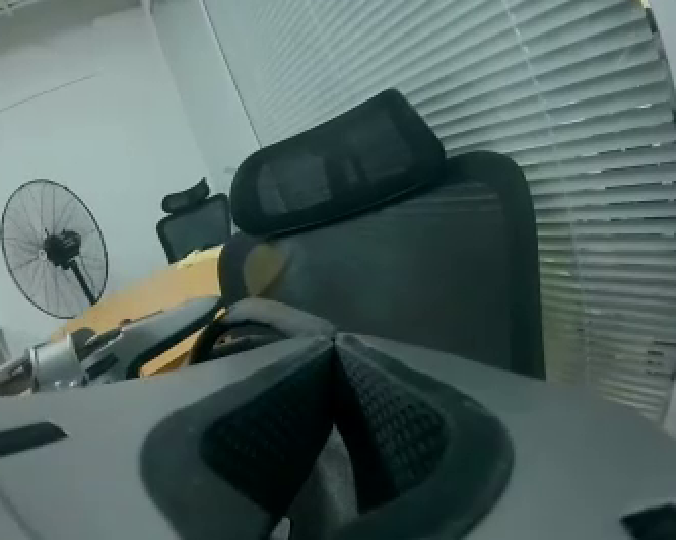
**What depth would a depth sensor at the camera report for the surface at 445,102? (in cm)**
approx. 40.5 cm

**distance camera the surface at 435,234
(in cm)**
approx. 40.6 cm

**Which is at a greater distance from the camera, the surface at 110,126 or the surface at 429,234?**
the surface at 110,126

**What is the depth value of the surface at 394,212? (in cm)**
approx. 43.4 cm

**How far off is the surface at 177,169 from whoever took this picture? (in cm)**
approx. 181.8 cm

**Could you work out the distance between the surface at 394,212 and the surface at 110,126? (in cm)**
approx. 212.5 cm

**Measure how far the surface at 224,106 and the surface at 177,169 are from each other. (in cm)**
approx. 94.5 cm

